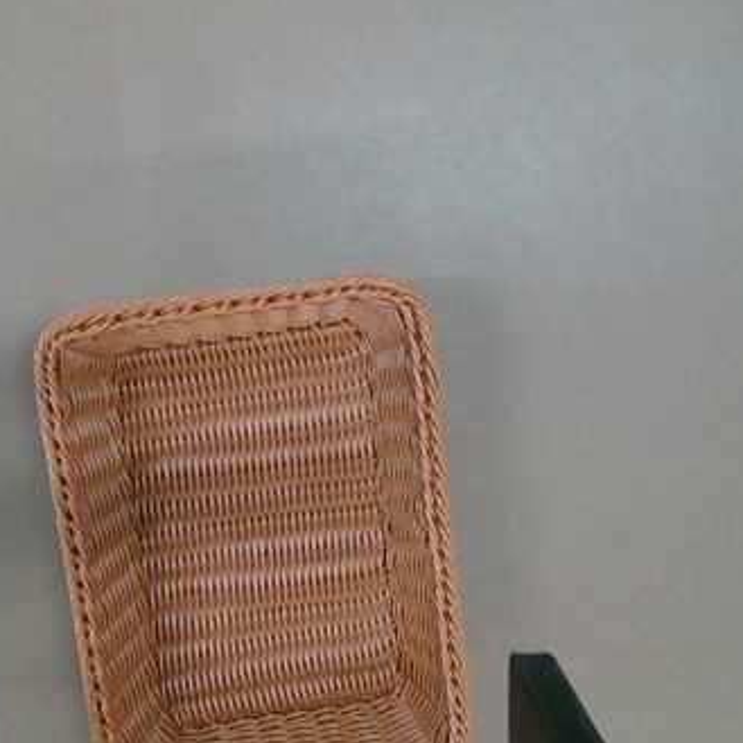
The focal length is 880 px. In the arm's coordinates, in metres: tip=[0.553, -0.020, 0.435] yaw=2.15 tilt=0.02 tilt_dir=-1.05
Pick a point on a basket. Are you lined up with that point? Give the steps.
Basket: at (238, 301)
Going straight down, the gripper lands at: (302, 370)
Error right in the image ~ -0.037 m
Error up in the image ~ 0.049 m
Image right, in the arm's axes = (cos(yaw), sin(yaw)) = (cos(2.15), sin(2.15)) = (-0.547, 0.837)
Image up, in the arm's axes = (-sin(yaw), cos(yaw)) = (-0.837, -0.547)
Move = error right * image right + error up * image up = -0.037 * (-0.547, 0.837) + 0.049 * (-0.837, -0.547) = (-0.021, -0.058) m
Target = tip + move = (0.553, -0.020) + (-0.021, -0.058) = (0.532, -0.078) m
Length of the move = sqrt((-0.021)**2 + (-0.058)**2) = 0.062 m
Lined up (within 0.02 m)? 0.062 >= 0.02, so no
